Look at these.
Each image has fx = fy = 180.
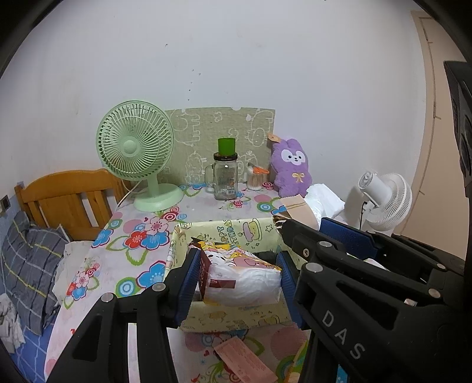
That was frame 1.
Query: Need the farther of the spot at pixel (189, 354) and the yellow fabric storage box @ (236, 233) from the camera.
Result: the yellow fabric storage box @ (236, 233)
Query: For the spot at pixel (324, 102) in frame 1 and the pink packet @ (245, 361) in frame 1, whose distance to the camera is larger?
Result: the spot at pixel (324, 102) in frame 1
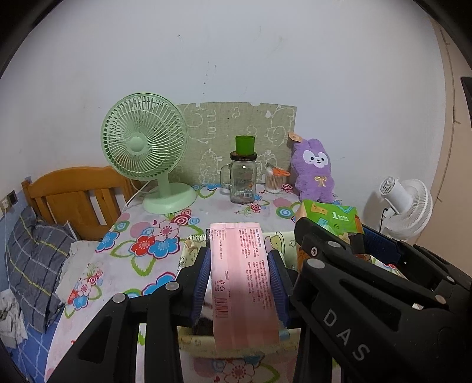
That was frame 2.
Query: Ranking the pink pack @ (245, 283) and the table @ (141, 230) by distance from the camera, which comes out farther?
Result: the table
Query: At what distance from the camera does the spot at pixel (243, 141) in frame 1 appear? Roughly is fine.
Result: 25 inches
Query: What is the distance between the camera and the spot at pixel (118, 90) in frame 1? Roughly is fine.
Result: 18 inches
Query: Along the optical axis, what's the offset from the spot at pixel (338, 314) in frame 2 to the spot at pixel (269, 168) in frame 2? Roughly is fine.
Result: 21 inches
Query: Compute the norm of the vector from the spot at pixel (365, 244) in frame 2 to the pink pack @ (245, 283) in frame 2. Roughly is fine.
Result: 4 inches
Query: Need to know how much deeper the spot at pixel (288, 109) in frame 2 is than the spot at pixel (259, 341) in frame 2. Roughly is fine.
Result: 17 inches
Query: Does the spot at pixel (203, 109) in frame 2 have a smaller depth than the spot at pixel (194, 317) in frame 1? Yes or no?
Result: no
